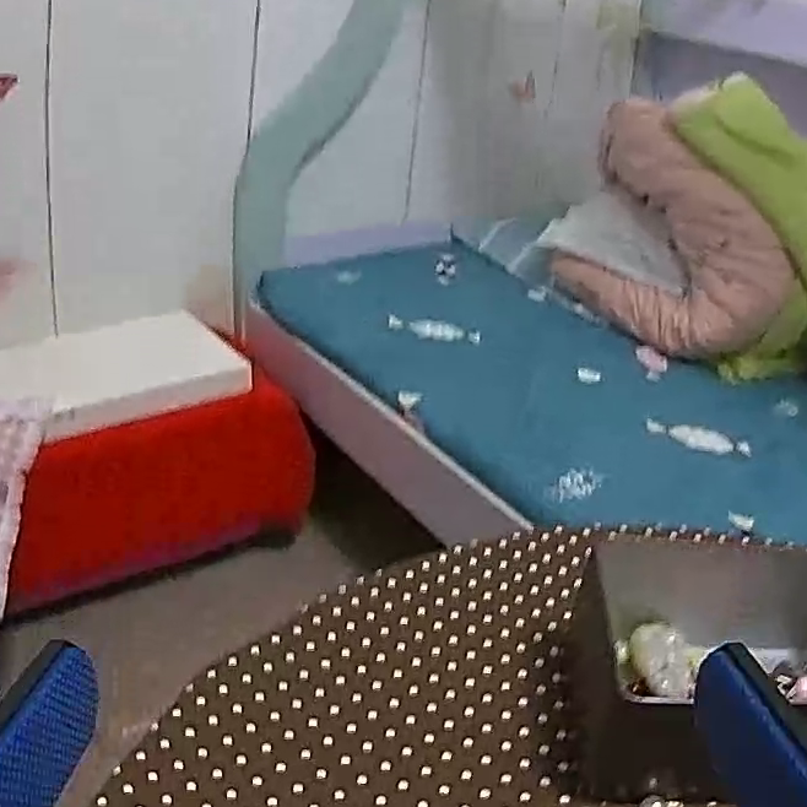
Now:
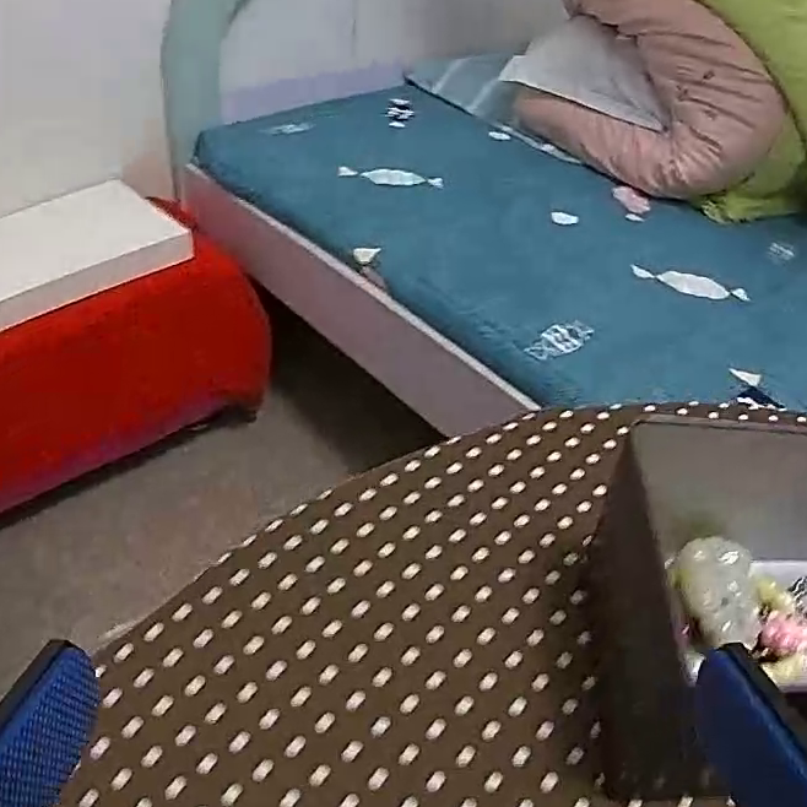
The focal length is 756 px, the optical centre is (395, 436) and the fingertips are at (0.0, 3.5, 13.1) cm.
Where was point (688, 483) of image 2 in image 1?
[638, 581]
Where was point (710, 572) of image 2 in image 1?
[654, 648]
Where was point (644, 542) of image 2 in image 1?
[601, 625]
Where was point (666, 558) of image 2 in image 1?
[618, 637]
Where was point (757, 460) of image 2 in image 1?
[697, 566]
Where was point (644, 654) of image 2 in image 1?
[600, 707]
